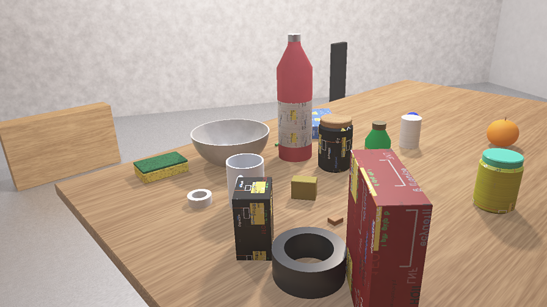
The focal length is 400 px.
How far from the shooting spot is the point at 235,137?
3.612 ft

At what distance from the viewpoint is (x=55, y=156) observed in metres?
2.444

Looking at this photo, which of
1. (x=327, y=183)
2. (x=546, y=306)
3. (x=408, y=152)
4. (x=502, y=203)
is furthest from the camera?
(x=408, y=152)

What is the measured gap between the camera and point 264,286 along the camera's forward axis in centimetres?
60.2

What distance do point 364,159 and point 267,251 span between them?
238 millimetres

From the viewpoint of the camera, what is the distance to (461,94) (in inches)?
62.35

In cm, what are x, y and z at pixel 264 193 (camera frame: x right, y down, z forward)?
(-1.4, 6.3, 63.0)

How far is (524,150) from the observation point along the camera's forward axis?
3.434 feet

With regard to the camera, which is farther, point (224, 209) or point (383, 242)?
point (224, 209)

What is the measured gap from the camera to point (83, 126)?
250.2 centimetres

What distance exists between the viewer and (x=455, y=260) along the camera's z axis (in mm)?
645

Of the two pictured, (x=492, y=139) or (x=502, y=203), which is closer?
(x=502, y=203)

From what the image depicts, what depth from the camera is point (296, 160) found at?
3.344ft

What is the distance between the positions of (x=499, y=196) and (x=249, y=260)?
481 millimetres

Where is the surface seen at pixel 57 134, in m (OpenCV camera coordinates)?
(-1.305, -0.116, 2.414)

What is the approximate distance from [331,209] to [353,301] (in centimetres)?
26.2

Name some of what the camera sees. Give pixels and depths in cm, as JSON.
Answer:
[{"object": "jar", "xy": [335, 142], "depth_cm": 92.1}, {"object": "block", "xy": [304, 187], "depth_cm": 82.9}, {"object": "bowl", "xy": [229, 136], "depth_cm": 110.1}]

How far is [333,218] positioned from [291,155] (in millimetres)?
298
